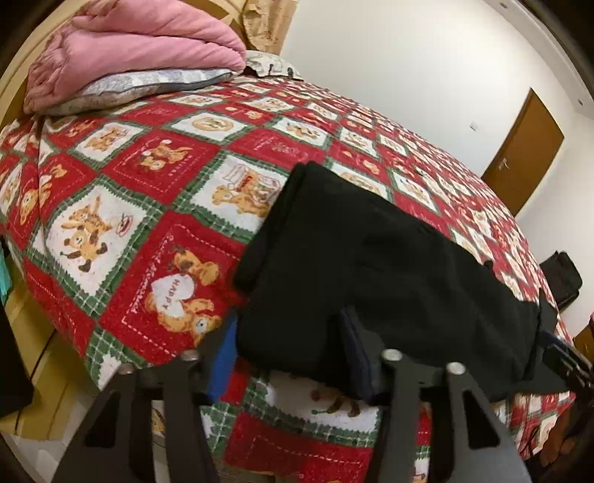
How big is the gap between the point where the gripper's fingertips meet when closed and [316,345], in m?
0.03

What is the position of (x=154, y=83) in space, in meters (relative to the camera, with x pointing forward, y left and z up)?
(0.254, 0.233, 0.292)

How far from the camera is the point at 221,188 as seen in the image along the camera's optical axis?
0.556 feet

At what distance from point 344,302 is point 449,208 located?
1.166ft

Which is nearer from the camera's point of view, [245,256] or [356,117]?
[245,256]

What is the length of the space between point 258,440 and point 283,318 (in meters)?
0.07

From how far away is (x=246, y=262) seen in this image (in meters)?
0.12

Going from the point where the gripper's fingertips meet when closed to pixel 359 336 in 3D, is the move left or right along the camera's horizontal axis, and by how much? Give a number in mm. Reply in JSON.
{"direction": "right", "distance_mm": 29}

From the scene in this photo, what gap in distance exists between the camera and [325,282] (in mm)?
122

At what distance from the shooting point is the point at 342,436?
0.315 ft

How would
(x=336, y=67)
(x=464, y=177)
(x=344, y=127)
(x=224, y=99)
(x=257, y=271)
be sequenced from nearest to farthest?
1. (x=257, y=271)
2. (x=224, y=99)
3. (x=344, y=127)
4. (x=464, y=177)
5. (x=336, y=67)

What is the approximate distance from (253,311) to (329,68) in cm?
226.2

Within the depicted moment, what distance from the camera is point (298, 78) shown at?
101.1 centimetres

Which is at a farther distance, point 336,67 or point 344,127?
point 336,67

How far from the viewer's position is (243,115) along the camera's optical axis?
0.945 feet

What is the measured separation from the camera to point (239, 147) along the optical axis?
0.702 feet

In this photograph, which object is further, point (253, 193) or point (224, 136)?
point (224, 136)

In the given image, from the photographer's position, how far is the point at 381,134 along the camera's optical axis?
1.680 ft

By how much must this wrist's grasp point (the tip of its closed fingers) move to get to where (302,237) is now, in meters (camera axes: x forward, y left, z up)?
(0.002, -0.007, 0.045)

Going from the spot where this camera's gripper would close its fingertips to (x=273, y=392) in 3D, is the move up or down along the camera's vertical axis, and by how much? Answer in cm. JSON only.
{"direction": "down", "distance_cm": 3.8}

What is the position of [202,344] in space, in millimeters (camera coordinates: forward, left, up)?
(82, 35, -37)

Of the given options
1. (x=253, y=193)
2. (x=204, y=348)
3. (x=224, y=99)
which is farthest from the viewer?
(x=224, y=99)

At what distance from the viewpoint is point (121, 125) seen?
19.2 centimetres

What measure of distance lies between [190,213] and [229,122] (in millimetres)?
177

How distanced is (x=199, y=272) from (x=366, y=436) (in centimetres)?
14.3

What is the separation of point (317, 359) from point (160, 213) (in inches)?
5.42

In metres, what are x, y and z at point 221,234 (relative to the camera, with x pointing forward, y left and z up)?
(0.145, 0.046, 0.012)
